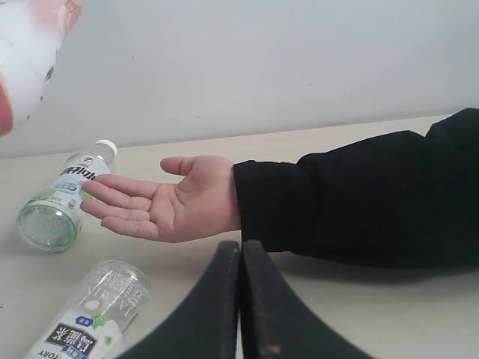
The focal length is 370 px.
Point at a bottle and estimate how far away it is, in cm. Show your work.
Location: (85, 330)
Opposite edges: (66, 303), (118, 343)
Apparent size = sqrt((118 - 66)**2 + (343 - 303)**2) = 66 px
True size ~ 5.2 cm
Distance from the camera = focal length * true size / apparent size = 370 * 5.2 / 66 = 29.2 cm
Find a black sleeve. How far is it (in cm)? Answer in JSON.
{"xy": [390, 200], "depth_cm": 28.5}
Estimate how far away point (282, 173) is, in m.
0.31
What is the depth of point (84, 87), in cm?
64.8
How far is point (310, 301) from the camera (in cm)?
33.8
